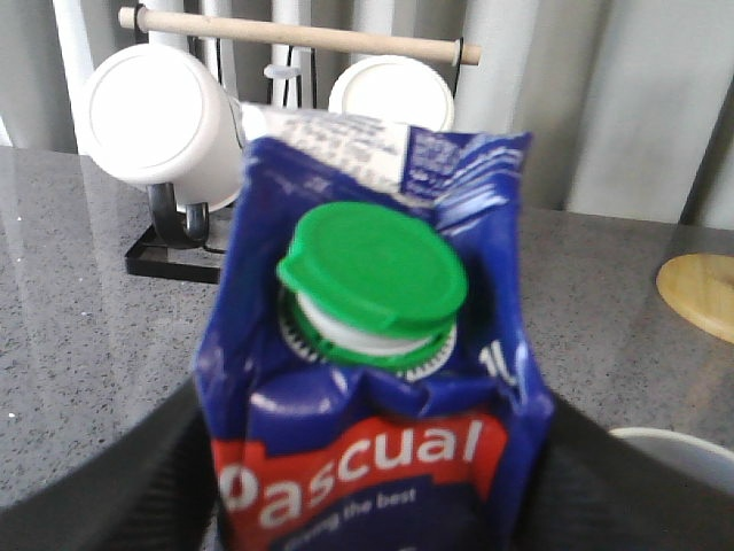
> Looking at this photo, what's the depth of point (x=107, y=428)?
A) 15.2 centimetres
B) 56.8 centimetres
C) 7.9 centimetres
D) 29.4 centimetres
D) 29.4 centimetres
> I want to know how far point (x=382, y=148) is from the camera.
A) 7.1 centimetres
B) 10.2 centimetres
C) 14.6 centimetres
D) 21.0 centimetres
B) 10.2 centimetres
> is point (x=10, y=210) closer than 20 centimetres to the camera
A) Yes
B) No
B) No
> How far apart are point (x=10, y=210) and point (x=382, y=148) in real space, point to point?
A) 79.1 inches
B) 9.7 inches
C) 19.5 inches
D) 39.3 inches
C) 19.5 inches
